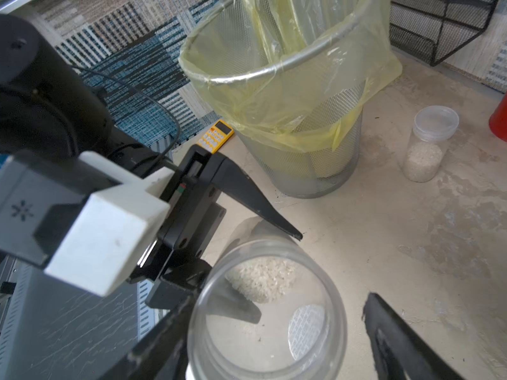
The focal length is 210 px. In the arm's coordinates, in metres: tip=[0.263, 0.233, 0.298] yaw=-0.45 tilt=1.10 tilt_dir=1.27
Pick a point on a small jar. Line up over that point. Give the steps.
Small jar: pixel (436, 120)
Spot straight below the gripper: (333, 338)
Gap right in the picture ≈ 0.188 m
Gap up in the picture ≈ 0.242 m
Picture right, in the arm's axes = (cos(yaw), sin(yaw)) = (cos(-0.45), sin(-0.45)) = (0.900, -0.435)
Picture up, in the arm's axes = (-sin(yaw), cos(yaw)) = (0.435, 0.900)
Move = gap right * picture right + gap up * picture up = 0.188 * (0.900, -0.435) + 0.242 * (0.435, 0.900) = (0.274, 0.136) m
New position = tip + move = (0.263, 0.233) + (0.274, 0.136) = (0.537, 0.369) m
Distance to move = sqrt(0.274^2 + 0.136^2) = 0.306 m
Lined up before the move (within 0.02 m)? 0.306 >= 0.02, so no
